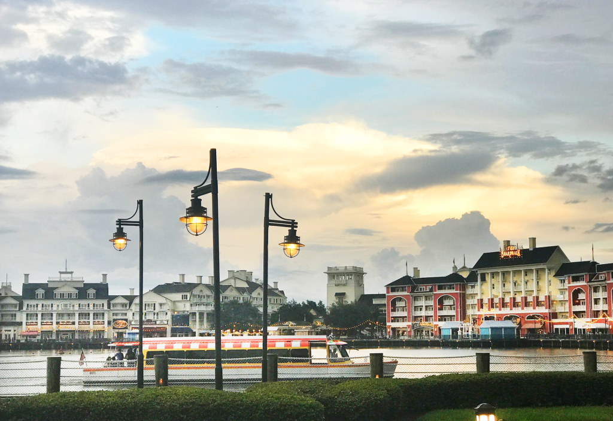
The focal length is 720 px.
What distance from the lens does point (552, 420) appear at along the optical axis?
621 inches

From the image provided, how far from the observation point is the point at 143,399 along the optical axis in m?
13.6

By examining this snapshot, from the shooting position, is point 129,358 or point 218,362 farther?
point 129,358

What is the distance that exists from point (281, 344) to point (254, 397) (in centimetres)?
2441

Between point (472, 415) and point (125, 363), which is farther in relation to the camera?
point (125, 363)

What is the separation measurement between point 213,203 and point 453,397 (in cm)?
768

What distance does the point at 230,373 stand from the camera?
3641 cm

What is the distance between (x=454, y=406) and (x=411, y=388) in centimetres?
148

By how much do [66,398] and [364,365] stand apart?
2380 centimetres

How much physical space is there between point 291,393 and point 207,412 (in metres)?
2.16

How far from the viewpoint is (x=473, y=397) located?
59.0ft

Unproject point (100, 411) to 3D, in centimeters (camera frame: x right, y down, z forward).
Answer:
(-379, 371, 1331)

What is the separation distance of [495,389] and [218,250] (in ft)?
25.8

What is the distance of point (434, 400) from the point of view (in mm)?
17688

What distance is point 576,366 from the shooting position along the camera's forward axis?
176 ft

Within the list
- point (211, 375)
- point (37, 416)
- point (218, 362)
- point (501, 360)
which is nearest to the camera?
point (37, 416)

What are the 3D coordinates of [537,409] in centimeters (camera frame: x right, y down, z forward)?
(555, 479, 1734)

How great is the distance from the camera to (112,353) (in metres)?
51.2

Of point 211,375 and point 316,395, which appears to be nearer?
point 316,395

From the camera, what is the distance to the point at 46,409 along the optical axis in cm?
1330

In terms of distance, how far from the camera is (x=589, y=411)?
55.3 ft

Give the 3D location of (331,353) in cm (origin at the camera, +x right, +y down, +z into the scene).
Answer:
(131, 734, 3703)

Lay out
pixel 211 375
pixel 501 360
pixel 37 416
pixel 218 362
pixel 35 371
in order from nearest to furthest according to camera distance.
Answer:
1. pixel 37 416
2. pixel 218 362
3. pixel 211 375
4. pixel 35 371
5. pixel 501 360
